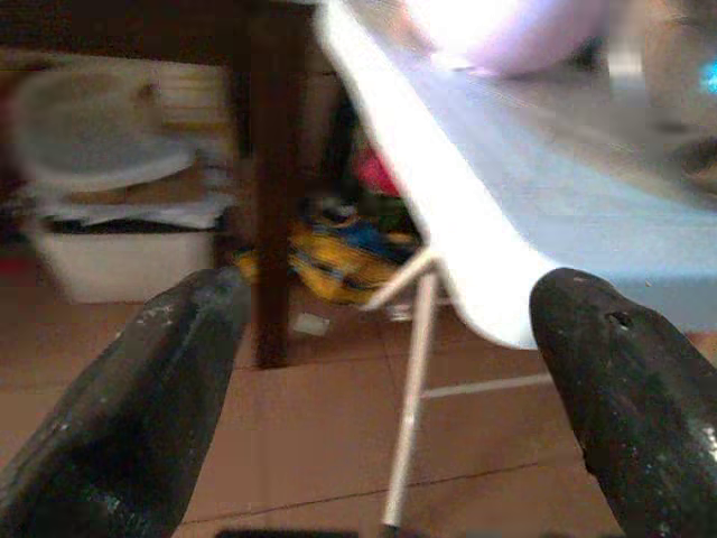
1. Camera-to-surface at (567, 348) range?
roughly 3.3 inches
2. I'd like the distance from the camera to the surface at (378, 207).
roughly 38.7 inches
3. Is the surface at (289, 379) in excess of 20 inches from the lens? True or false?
true
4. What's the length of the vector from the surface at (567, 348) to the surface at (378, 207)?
roughly 35.8 inches
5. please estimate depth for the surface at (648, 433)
roughly 2.5 inches
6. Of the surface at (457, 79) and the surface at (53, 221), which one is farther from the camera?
the surface at (53, 221)
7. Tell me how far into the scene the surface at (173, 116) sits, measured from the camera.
roughly 37.9 inches
